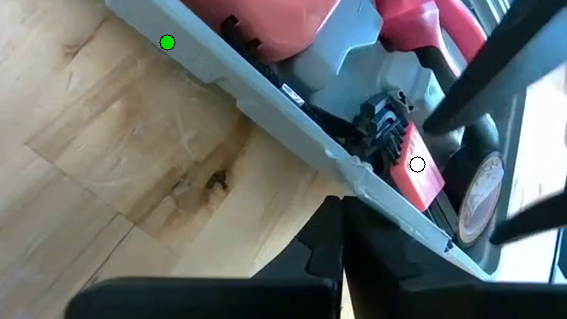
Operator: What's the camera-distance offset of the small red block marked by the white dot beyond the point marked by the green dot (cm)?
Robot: 3.9 centimetres
